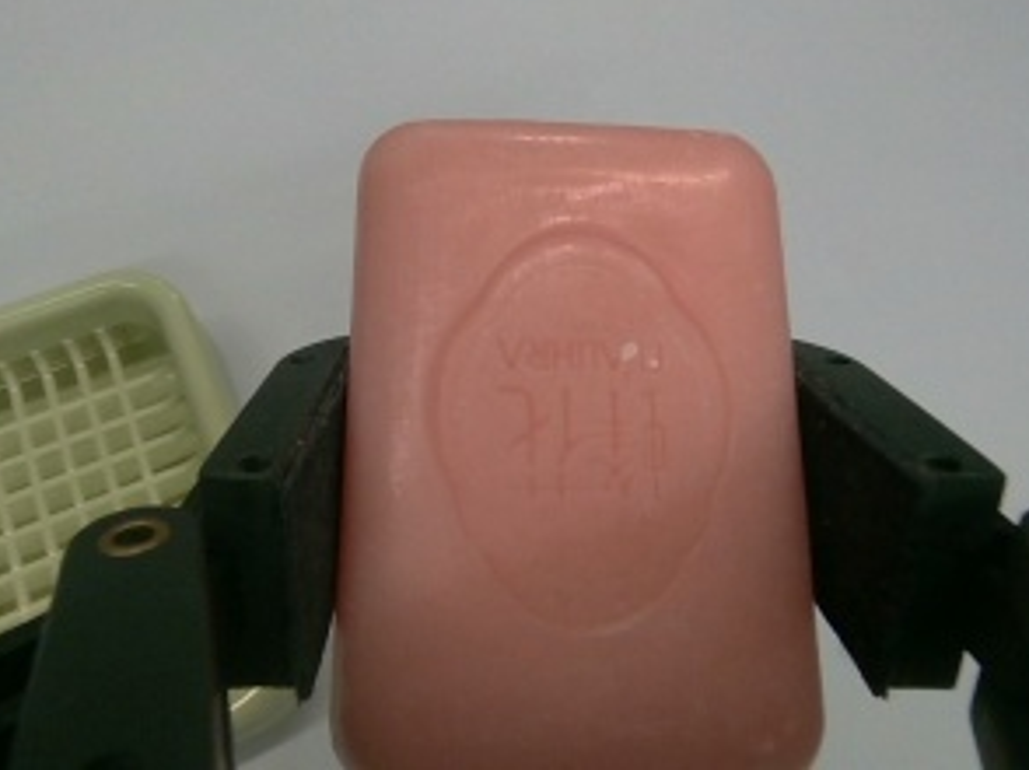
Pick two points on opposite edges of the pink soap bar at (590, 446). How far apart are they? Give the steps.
True size: about 4.5 cm
Edges: (348, 446), (796, 446)
Size in the image = 796 - 348 = 448 px
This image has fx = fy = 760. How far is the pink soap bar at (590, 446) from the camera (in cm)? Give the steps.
Depth = focal length * true size / size in the image = 760 * 4.5 / 448 = 7.6 cm
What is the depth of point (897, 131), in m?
0.287
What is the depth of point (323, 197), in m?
0.260
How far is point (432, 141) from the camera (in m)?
0.080
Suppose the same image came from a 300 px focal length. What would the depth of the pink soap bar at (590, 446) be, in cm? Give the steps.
Depth = focal length * true size / size in the image = 300 * 4.5 / 448 = 3.0 cm
